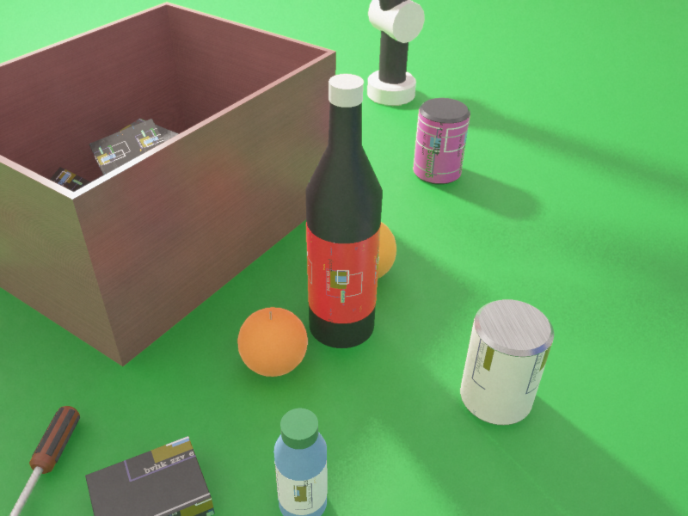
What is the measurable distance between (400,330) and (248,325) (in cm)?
18.4

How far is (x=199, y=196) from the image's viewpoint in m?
0.711

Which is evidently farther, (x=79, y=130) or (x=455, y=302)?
(x=79, y=130)

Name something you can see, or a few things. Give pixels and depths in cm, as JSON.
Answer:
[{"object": "box", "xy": [152, 484], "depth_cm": 57.3}]

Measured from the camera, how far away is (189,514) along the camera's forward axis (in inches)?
22.28

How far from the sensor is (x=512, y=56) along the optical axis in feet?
4.499

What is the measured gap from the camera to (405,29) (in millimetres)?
1107

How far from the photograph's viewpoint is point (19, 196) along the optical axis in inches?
24.87

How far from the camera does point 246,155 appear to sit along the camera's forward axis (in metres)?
0.753

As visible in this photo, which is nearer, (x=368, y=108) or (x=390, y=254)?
(x=390, y=254)

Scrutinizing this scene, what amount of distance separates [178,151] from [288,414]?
0.292 metres

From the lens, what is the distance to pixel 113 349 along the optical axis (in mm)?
701

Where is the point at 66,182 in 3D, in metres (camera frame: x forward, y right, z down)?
(0.854, -0.360, -0.098)

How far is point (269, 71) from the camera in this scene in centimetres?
90.1

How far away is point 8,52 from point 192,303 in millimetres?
904

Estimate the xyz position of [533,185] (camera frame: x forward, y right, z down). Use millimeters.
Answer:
(998, 288, -110)

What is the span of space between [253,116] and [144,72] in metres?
0.313

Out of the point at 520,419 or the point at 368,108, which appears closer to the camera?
the point at 520,419
